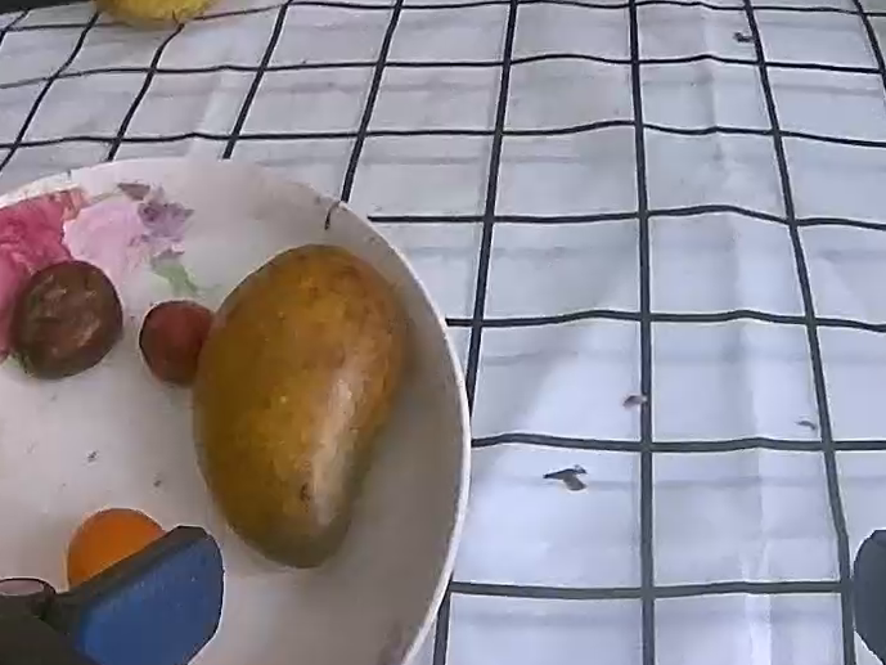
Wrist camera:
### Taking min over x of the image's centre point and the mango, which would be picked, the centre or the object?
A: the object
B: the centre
A

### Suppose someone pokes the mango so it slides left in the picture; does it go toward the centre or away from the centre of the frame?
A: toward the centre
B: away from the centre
B

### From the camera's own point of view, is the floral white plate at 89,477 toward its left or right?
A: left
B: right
A

